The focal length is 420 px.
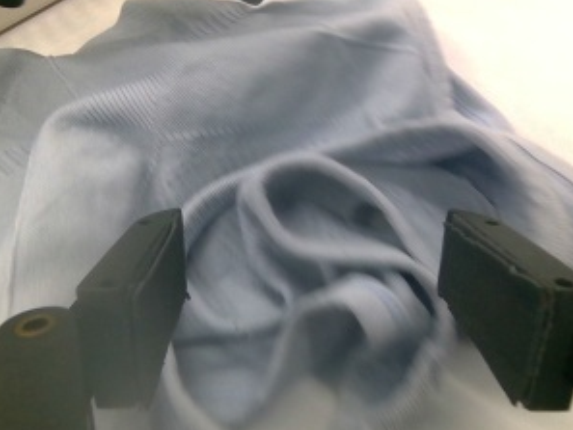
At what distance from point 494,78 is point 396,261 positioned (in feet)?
0.453

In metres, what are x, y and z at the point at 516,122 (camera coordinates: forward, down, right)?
(0.197, -0.043, 0.107)

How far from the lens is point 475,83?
0.215 metres

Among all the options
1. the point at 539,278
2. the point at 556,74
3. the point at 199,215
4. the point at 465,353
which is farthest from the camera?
the point at 556,74

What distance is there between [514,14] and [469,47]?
0.133 feet

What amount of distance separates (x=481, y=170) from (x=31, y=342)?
0.512 feet

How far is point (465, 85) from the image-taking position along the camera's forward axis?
0.646 ft

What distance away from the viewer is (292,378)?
128 millimetres

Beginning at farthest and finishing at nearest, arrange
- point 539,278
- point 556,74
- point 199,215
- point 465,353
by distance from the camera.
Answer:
point 556,74
point 199,215
point 465,353
point 539,278

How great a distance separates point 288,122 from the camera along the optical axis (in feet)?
0.577

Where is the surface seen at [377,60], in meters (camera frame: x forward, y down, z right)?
(0.180, -0.066, 0.039)

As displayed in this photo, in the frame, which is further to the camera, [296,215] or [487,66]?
[487,66]

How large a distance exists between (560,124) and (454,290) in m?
0.145

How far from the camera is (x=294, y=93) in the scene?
17.7cm

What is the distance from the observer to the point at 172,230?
0.303ft

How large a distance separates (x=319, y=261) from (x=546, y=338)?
0.249 ft

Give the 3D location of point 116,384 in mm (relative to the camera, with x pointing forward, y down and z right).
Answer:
(69, 28, -28)

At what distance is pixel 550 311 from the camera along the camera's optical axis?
69 millimetres

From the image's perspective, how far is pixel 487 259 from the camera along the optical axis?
83mm

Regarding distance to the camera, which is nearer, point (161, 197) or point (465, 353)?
point (465, 353)

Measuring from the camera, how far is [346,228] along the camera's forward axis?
6.25 inches

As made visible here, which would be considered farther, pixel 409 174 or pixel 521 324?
pixel 409 174

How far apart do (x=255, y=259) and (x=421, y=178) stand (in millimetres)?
73
